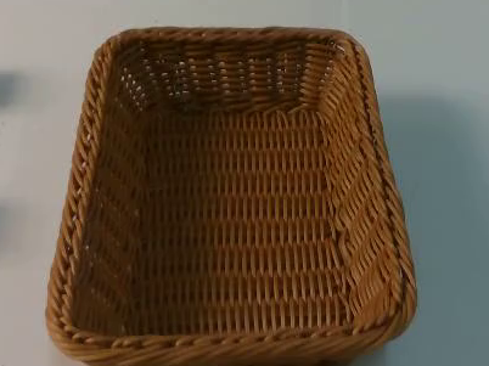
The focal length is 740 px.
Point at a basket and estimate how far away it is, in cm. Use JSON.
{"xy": [234, 238], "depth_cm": 50.2}
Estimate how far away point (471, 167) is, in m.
0.571
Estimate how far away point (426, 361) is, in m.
0.452
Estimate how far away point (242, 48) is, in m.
0.551
